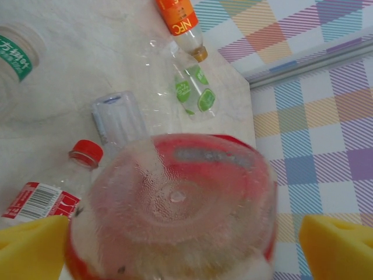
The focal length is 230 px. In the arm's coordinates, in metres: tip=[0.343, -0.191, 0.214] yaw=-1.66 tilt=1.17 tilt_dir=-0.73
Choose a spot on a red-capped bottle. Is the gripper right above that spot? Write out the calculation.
Red-capped bottle: pixel (85, 153)
Where the gripper would land: (1, 229)
Gap right in the picture ≈ 0.040 m
Gap up in the picture ≈ 0.072 m
Picture right, in the arm's axes = (cos(yaw), sin(yaw)) = (cos(-1.66), sin(-1.66)) = (-0.089, -0.996)
Picture up, in the arm's axes = (-sin(yaw), cos(yaw)) = (0.996, -0.089)
Move = gap right · picture right + gap up · picture up = 0.040 · (-0.089, -0.996) + 0.072 · (0.996, -0.089) = (0.068, -0.046) m
New position = tip + move = (0.343, -0.191) + (0.068, -0.046) = (0.411, -0.237) m
Length of the move = √(0.068² + (-0.046)²) = 0.082 m
Lined up (within 0.02 m)? 0.082 ≥ 0.02, so no
